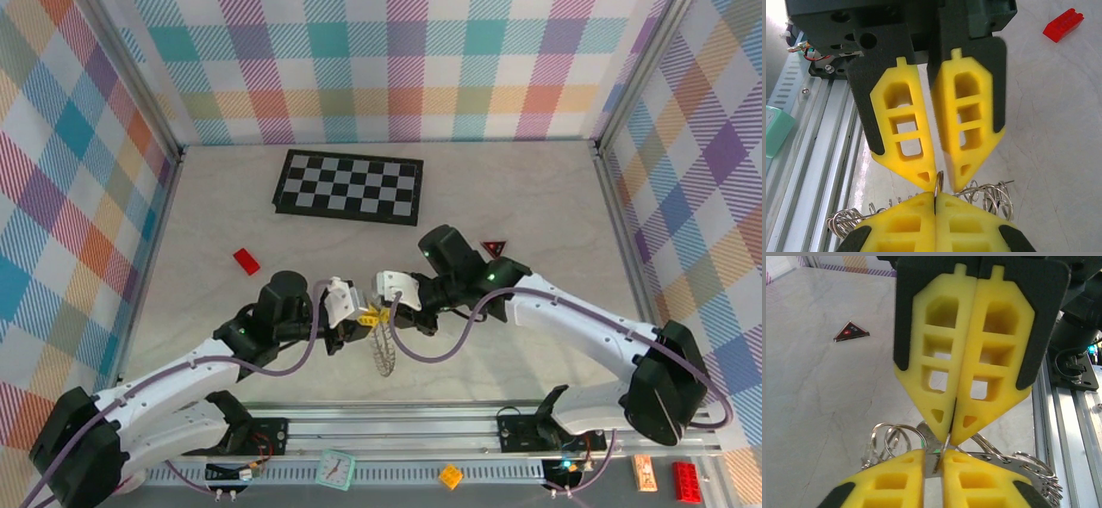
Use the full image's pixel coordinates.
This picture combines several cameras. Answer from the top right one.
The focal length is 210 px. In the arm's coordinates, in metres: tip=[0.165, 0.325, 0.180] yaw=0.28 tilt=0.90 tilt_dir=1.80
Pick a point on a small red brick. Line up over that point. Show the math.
Small red brick: at (1063, 25)
Going straight down, the gripper lands at: (926, 216)
Gap right in the image ~ 0.232 m
Gap up in the image ~ 0.295 m
Image right, in the arm's axes = (cos(yaw), sin(yaw)) = (cos(0.28), sin(0.28)) = (0.961, 0.276)
Image up, in the arm's axes = (-sin(yaw), cos(yaw)) = (-0.276, 0.961)
Move = gap right * image right + gap up * image up = 0.232 * (0.961, 0.276) + 0.295 * (-0.276, 0.961) = (0.142, 0.348) m
New position = tip + move = (0.165, 0.325) + (0.142, 0.348) = (0.307, 0.673) m
Length of the move = sqrt(0.142**2 + 0.348**2) = 0.376 m
Lined up before the move (within 0.02 m)? 0.376 >= 0.02, so no
